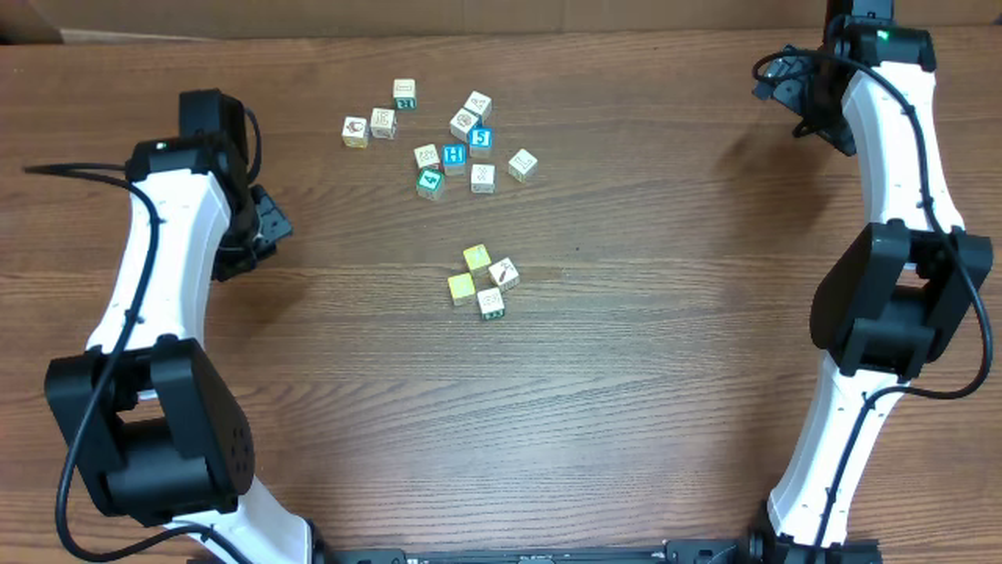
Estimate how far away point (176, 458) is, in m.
0.465
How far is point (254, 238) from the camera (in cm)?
73.7
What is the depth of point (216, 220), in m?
0.572
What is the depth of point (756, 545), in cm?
69.9
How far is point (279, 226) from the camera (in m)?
0.769
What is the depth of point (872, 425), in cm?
61.4
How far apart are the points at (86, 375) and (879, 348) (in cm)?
57.9
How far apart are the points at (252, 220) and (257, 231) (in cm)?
3.1
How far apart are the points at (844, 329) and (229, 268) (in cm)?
58.8
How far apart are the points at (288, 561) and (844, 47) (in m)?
0.684
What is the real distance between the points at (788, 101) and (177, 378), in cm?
71.1
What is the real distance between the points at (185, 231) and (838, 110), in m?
0.660
